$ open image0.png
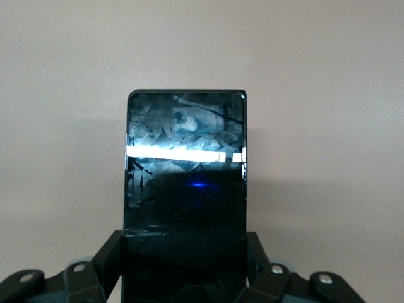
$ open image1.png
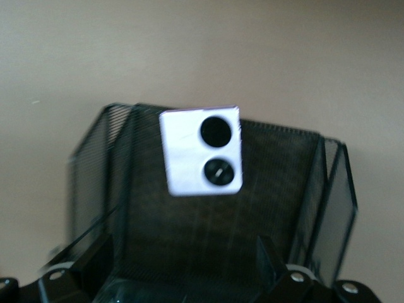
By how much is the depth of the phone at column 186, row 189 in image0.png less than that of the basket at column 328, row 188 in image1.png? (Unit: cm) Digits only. 11.1
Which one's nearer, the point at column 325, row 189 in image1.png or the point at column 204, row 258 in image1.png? point at column 325, row 189 in image1.png
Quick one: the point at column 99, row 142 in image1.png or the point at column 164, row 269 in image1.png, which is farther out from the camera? point at column 164, row 269 in image1.png
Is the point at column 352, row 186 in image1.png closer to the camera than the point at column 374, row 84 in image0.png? yes
